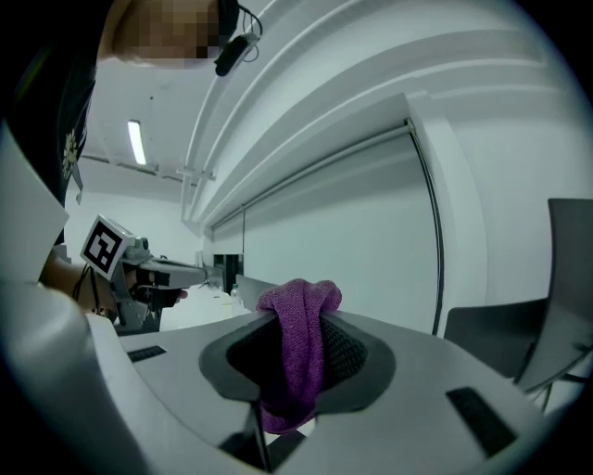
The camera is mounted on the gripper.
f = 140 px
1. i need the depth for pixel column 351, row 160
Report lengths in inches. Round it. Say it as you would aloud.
twenty-nine inches
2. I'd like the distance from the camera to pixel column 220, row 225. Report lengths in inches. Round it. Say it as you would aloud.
ninety-seven inches
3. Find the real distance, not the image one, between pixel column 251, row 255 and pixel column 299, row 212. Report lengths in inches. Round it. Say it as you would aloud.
thirty-two inches
